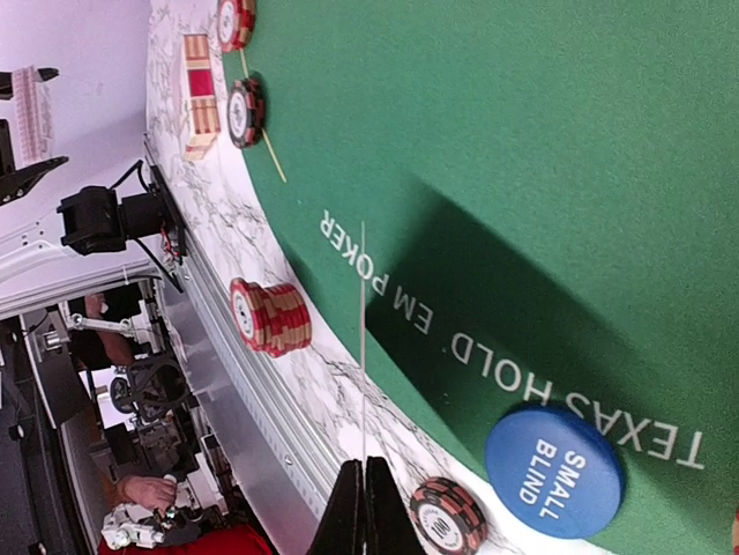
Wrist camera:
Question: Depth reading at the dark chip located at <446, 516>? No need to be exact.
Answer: 6 in

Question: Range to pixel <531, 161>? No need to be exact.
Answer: 4 in

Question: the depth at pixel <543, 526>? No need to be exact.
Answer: 4 in

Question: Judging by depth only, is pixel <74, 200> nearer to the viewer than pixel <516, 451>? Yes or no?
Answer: no

